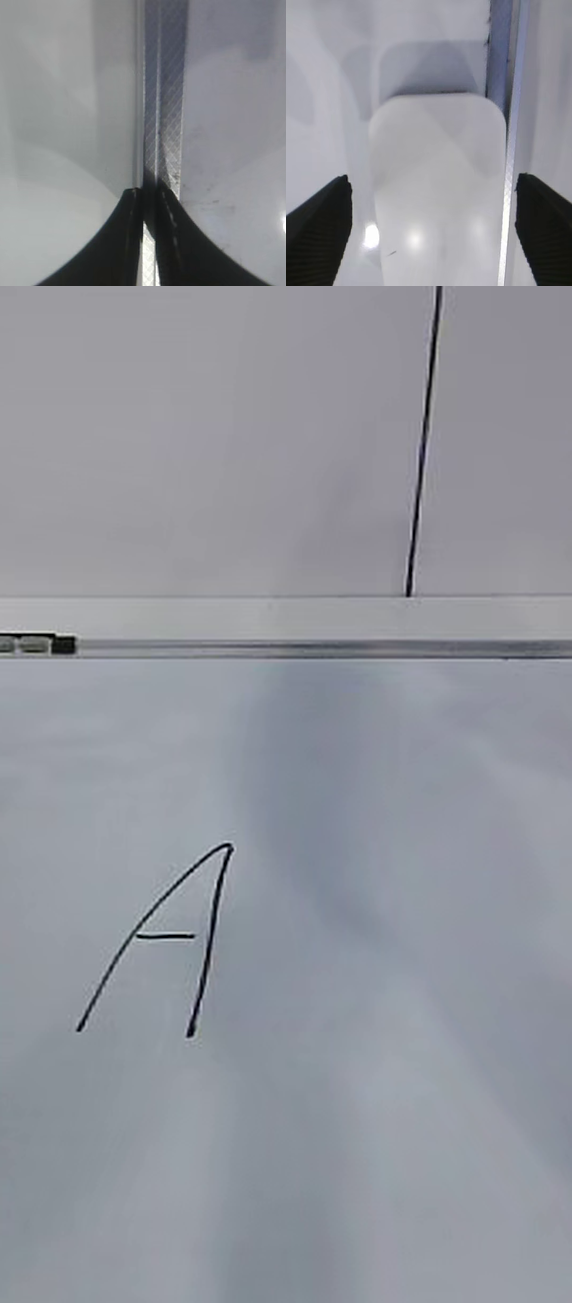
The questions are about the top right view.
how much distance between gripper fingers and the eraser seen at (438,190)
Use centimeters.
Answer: 1.4 cm
